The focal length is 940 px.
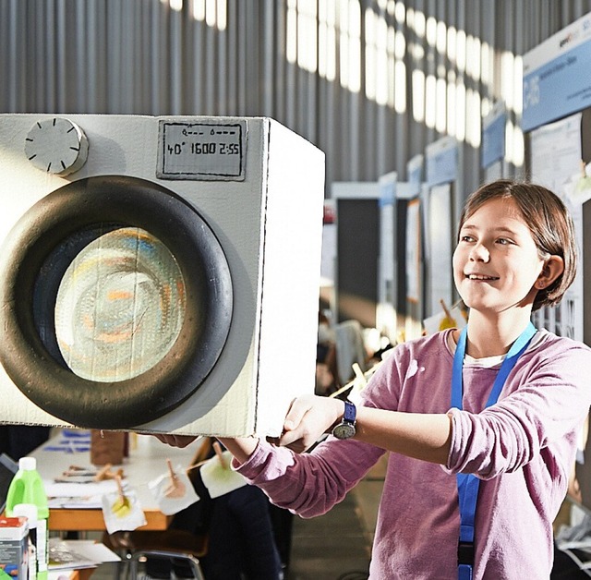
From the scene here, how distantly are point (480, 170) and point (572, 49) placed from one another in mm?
1782

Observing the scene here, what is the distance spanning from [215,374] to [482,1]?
3991 millimetres

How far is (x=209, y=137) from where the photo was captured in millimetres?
1078

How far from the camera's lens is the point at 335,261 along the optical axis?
459 centimetres

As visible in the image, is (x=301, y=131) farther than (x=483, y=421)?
Yes

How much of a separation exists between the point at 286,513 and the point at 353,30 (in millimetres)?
2390

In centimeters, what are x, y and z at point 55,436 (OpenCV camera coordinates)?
(-103, 63, 403)

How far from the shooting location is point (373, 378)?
1562 mm

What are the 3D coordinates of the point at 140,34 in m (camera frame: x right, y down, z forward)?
(-0.77, -1.26, 4.64)

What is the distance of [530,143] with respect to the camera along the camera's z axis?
319cm

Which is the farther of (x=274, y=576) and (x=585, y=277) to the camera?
(x=274, y=576)

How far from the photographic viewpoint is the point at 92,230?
3.63ft

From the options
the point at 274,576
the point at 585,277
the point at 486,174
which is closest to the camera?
the point at 585,277

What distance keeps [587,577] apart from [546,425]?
6.01 ft

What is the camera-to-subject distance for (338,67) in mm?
4645

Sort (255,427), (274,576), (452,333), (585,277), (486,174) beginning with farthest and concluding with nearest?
(486,174), (274,576), (585,277), (452,333), (255,427)

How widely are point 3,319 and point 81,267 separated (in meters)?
0.11

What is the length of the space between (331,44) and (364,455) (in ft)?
11.3

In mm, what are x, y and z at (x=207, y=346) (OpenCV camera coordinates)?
(-99, 64, 1053)

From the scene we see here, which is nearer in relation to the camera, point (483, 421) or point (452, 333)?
point (483, 421)

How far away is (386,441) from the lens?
4.02 feet

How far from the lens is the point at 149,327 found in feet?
3.57

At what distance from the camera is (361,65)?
15.2 ft
